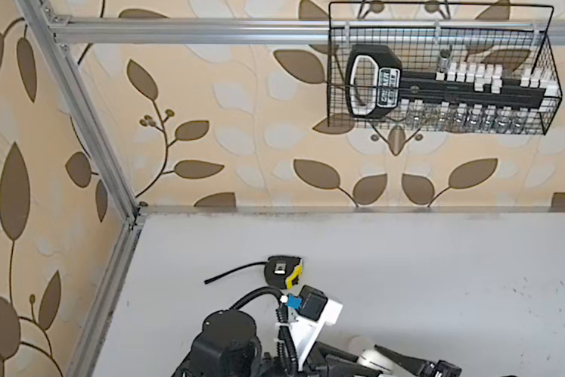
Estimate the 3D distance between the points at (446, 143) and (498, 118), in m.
0.24
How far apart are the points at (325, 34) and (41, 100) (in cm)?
49.4
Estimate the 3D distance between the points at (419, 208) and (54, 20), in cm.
77.5
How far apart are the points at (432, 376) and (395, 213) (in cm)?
66.1
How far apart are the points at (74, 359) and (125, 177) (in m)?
0.40
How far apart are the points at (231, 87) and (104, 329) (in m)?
0.52
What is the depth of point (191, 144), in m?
1.14
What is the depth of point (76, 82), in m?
1.01
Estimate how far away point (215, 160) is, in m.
1.16
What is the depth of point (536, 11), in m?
0.92
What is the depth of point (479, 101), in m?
0.86
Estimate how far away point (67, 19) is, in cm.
92.4
